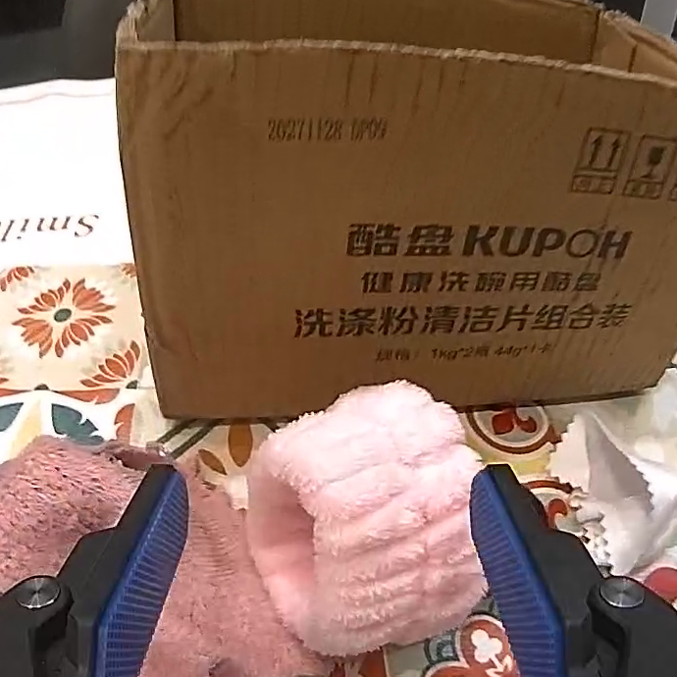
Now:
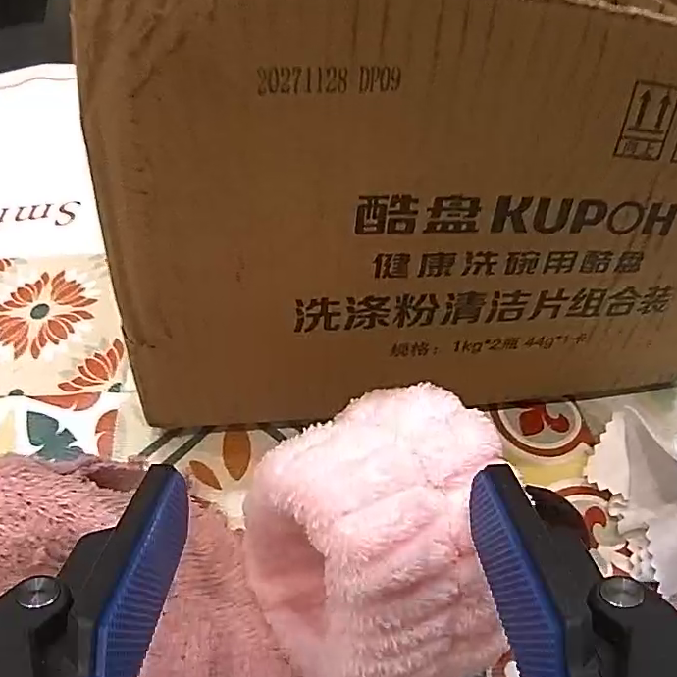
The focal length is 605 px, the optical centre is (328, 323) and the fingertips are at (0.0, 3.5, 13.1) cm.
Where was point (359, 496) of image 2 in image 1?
[344, 469]
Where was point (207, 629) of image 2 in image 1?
[212, 592]
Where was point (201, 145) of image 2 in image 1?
[221, 181]
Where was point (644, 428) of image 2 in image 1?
[602, 430]
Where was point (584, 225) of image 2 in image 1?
[544, 249]
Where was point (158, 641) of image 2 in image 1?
[171, 599]
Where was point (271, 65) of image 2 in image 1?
[279, 116]
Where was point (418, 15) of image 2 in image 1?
[401, 77]
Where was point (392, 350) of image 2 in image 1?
[378, 355]
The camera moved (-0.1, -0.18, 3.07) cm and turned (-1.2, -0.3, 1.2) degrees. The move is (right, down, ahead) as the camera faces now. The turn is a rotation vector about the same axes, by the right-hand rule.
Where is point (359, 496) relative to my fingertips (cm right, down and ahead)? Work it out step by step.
In image 1: (344, 469)
Lens distortion: small
Without the rotation = (344, 469) rotated by (1.2, 0.3, -1.2) degrees = (350, 455)
Shift in y = 455 − 496 = -41 px
Pixels from centre = 455 − 323 = 132 px
Depth = (focal length × move down − pixels from centre × move ahead) ÷ shift = (605 × (-0.18) − 132 × 3.07) ÷ (-41) = (-108.9 − 405.24) ÷ (-41) = -514.14 ÷ (-41) = 12.5 cm
Right of the camera = (x − centre x) × depth ÷ focal length = (359 − 328) × 12.5 ÷ 605 = 0.6 cm
Down from the camera = (y − centre y) × depth ÷ focal length = (496 − 323) × 12.5 ÷ 605 = 3.6 cm
Offset = (right, down, depth) − fingertips = (0.6, 3.6, 12.5) − (0.0, 3.5, 13.1) = (0.6, 0.1, -0.6) cm
Is that point where the fingertips would close? yes
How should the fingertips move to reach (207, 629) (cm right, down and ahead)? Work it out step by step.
In image 1: (212, 592)
Lens distortion: too large to triangulate
Estimated depth ≈ 15.2 cm
Right of the camera ≈ -3.4 cm
Down from the camera ≈ 8.6 cm
Offset = (right, down, depth) − fingertips = (-3.4, 8.6, 15.2) − (0.0, 3.5, 13.1) = (-3.4, 5.1, 2.1) cm
Is that point where the fingertips would close? no
